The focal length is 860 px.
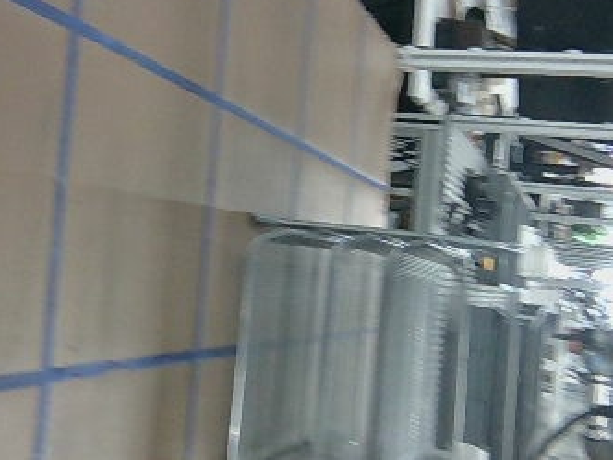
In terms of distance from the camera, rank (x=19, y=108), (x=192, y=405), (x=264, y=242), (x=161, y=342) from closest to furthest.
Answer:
(x=19, y=108)
(x=161, y=342)
(x=192, y=405)
(x=264, y=242)

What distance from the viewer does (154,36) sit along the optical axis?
673 millimetres

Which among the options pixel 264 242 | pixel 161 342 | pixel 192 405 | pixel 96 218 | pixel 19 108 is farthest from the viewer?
pixel 264 242

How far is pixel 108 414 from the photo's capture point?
662 mm

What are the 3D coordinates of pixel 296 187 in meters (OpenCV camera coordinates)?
(-0.012, -0.051, 1.022)

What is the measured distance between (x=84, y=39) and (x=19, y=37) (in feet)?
0.225

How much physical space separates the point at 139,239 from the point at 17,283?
6.05 inches

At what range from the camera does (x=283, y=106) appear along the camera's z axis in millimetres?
957

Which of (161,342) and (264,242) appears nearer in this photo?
(161,342)

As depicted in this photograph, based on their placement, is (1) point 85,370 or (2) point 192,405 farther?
(2) point 192,405

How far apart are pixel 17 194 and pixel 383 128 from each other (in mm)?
920

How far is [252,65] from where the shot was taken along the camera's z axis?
2.830ft

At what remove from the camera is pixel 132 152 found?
660 millimetres

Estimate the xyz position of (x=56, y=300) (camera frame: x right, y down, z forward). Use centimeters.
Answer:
(-17.2, 4.8, 58.1)

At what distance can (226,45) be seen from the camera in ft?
2.628

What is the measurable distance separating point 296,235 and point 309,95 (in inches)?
8.10

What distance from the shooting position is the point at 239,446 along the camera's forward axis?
0.883 meters

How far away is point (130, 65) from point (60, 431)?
275 millimetres

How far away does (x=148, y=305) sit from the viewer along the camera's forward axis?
2.323 feet

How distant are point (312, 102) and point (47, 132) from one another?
0.535 meters

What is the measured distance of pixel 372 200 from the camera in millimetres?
1366

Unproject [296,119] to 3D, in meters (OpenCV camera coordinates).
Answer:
(-0.012, -0.129, 1.000)

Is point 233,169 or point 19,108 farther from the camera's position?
point 233,169
